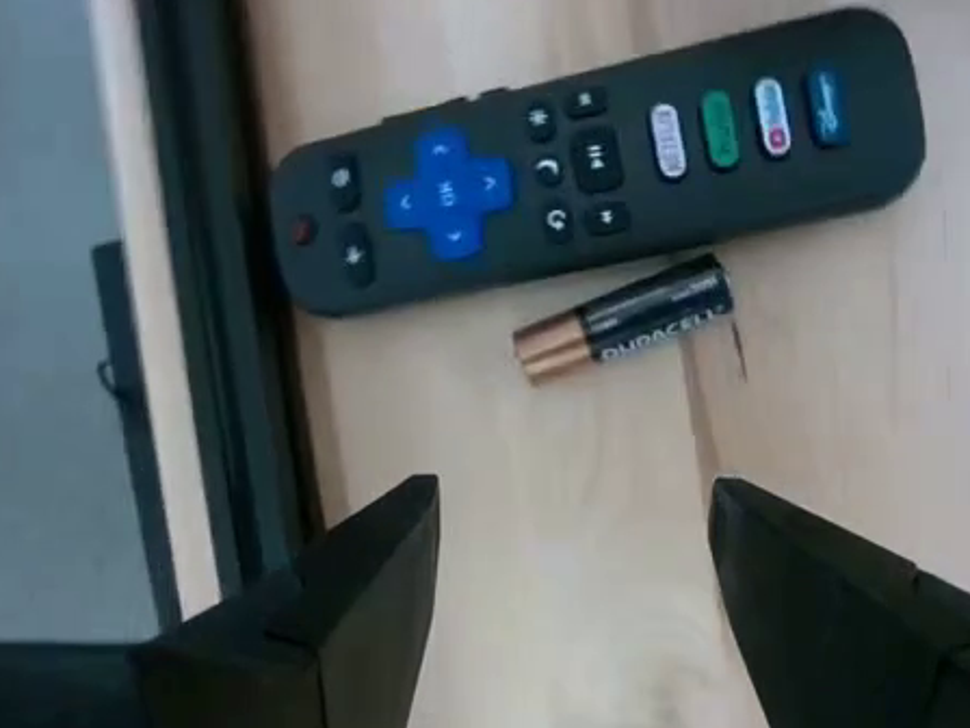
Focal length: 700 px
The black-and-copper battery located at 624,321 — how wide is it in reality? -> approx. 13 mm
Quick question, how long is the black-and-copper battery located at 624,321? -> approx. 48 mm
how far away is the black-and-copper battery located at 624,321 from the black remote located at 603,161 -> approx. 34 mm
